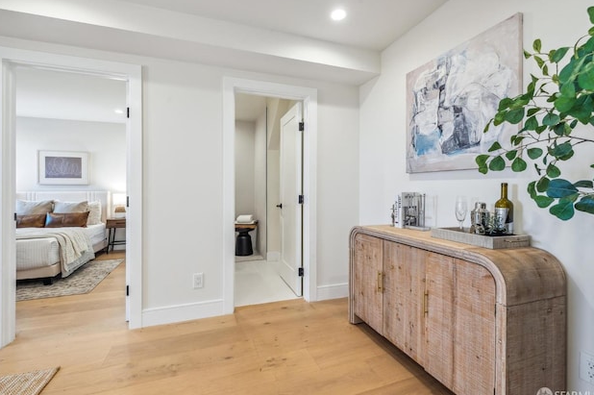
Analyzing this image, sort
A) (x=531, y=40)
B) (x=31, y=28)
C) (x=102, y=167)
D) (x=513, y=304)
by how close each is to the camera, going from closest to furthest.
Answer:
1. (x=513, y=304)
2. (x=531, y=40)
3. (x=31, y=28)
4. (x=102, y=167)

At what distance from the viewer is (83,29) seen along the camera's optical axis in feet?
6.12

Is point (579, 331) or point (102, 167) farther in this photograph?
point (102, 167)

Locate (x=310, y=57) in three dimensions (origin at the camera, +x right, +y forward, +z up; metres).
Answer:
(0.12, 2.36, 1.22)

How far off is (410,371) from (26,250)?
4064mm

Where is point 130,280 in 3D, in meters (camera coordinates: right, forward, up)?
(-1.39, 2.23, -0.69)

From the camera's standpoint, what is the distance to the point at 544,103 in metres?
1.38

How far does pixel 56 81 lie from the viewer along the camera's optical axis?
337 cm

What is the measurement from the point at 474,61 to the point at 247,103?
3.16 meters

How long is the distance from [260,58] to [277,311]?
2.27 m

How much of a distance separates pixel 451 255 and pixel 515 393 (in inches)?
23.9

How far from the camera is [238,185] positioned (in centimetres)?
516

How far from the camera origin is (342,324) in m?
2.29

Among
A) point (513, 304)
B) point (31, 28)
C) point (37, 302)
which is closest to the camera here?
point (513, 304)

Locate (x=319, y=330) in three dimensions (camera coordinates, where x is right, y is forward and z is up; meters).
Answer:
(0.18, 2.20, -1.08)

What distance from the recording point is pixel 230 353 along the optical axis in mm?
1881

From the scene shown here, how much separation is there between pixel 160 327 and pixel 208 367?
2.53 feet

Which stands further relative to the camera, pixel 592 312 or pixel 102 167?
pixel 102 167

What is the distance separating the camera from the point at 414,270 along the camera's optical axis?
5.44 ft

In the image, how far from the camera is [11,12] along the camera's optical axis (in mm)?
1690

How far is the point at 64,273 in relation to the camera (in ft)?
11.0

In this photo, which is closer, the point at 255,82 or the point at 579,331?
the point at 579,331

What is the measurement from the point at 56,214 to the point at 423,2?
18.1 feet
